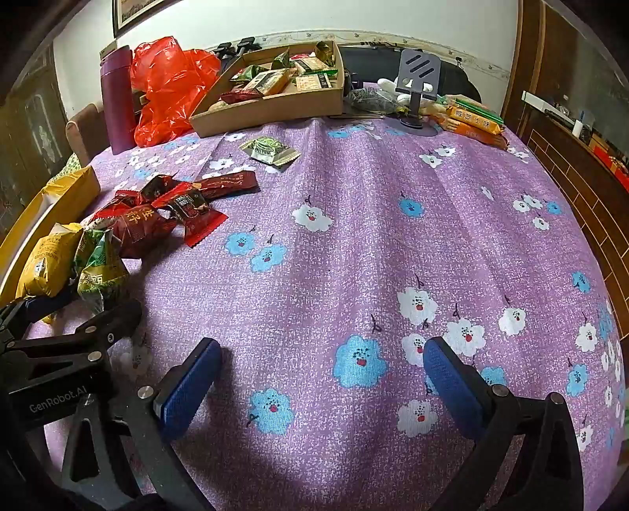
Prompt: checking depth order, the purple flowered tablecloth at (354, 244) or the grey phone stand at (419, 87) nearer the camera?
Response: the purple flowered tablecloth

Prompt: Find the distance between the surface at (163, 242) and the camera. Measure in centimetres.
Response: roughly 15.9 centimetres

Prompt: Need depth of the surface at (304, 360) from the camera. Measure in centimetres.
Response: roughly 10.9 centimetres

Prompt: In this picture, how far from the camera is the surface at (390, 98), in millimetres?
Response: roughly 286 millimetres

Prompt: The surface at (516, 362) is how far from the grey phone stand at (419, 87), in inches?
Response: roughly 13.3 inches

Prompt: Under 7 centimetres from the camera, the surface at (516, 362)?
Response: no

